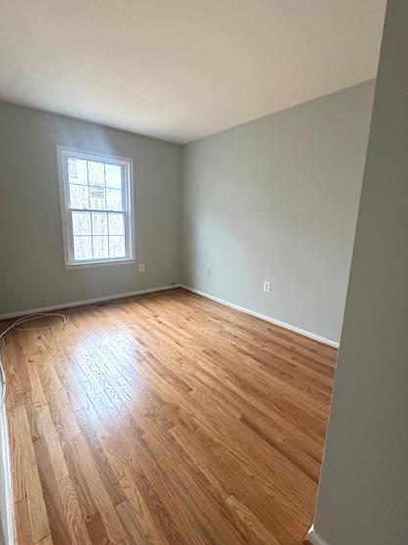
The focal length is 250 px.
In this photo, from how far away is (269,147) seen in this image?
9.55 feet

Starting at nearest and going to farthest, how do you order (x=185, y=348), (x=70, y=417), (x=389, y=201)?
(x=389, y=201)
(x=70, y=417)
(x=185, y=348)

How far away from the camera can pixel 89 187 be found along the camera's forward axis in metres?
3.49

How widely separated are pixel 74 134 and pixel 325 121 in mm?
3001

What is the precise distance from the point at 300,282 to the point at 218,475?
207 centimetres

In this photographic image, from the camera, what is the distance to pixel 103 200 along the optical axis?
363 cm

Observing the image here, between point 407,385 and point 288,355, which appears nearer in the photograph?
point 407,385

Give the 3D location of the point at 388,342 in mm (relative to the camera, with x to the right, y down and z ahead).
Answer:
(536, 203, 726)

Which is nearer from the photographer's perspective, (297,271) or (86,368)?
(86,368)

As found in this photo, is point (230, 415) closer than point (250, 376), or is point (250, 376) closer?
point (230, 415)

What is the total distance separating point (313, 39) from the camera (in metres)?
1.66

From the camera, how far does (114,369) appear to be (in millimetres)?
2114

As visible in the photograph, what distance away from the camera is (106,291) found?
3.85m

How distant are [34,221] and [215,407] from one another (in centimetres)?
301

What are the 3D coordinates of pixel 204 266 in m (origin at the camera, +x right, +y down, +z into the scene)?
(0.00, -0.11, 4.10)

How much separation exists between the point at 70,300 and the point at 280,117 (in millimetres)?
3561

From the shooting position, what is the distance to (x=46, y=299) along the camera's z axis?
3299 mm

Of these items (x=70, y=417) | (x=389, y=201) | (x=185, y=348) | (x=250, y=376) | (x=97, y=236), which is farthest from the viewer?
(x=97, y=236)

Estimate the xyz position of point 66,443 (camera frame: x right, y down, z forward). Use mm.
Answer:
(-780, 963, 1424)

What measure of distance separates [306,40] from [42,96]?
257 cm

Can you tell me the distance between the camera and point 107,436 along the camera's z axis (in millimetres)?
1472

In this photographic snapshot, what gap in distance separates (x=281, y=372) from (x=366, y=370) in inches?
57.8

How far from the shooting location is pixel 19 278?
10.0 ft
